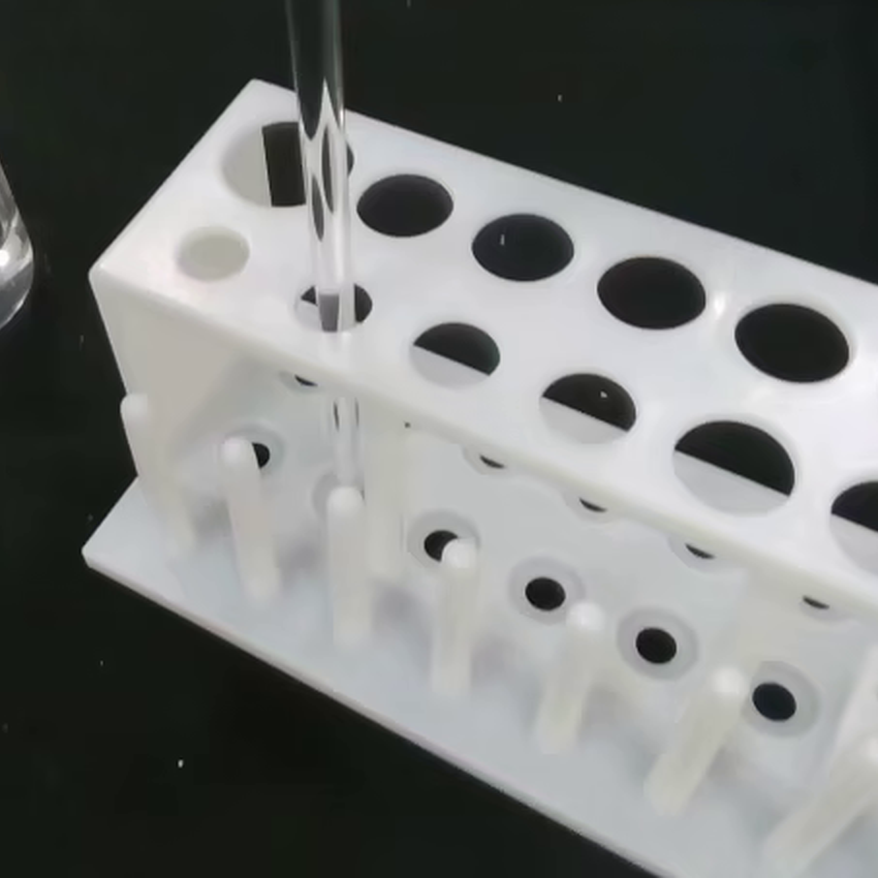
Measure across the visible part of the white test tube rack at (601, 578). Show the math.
True size ≈ 13.3 cm
Opposite edges: (433, 750), (614, 200)
Size in the image = √((614 - 433)² + (750 - 200)²) = 579 px
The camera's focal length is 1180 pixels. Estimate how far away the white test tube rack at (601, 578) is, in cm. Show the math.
Depth = focal length × true size / size in the image = 1180 × 13.3 / 579 = 27.1 cm
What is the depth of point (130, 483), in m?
0.333
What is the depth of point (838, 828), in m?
0.236
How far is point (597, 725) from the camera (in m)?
0.276
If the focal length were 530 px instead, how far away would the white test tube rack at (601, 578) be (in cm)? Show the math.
Depth = focal length × true size / size in the image = 530 × 13.3 / 579 = 12.2 cm
